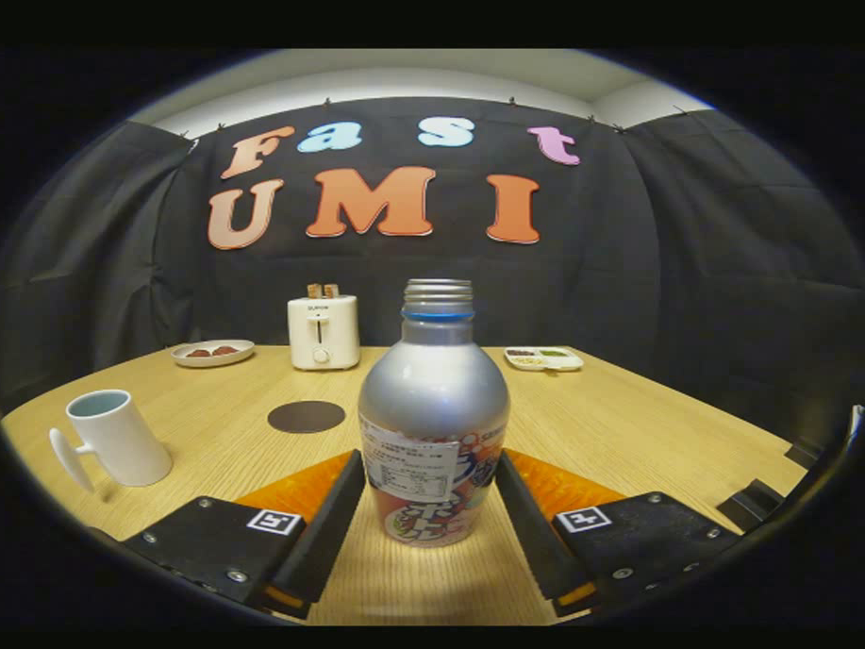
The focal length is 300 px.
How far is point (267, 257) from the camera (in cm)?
81.7
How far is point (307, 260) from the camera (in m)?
0.816
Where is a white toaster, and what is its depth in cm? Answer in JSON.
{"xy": [324, 331], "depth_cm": 55.8}
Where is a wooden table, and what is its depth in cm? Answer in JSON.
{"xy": [657, 423], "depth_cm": 29.5}
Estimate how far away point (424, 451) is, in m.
0.113
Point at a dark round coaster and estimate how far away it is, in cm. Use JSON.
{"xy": [307, 416], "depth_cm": 34.8}
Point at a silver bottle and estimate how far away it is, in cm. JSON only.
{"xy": [432, 403], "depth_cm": 11.0}
